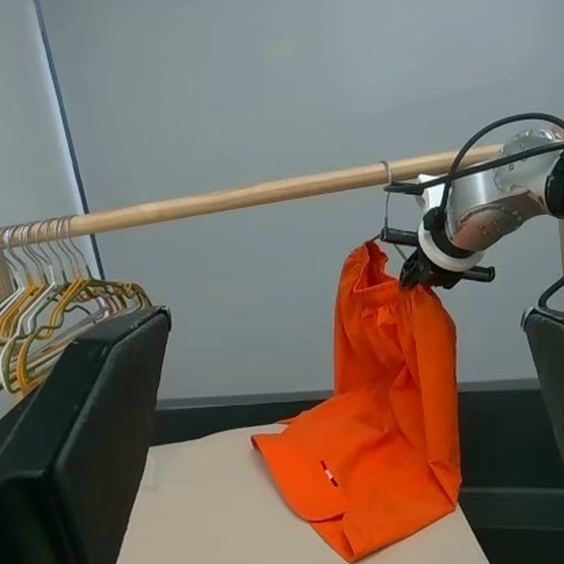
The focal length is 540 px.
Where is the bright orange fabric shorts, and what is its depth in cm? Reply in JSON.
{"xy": [385, 405], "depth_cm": 62.2}
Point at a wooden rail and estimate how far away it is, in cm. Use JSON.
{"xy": [269, 195], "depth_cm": 64.2}
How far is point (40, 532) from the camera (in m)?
0.07
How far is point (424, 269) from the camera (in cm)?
52.5
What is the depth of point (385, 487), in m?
0.51
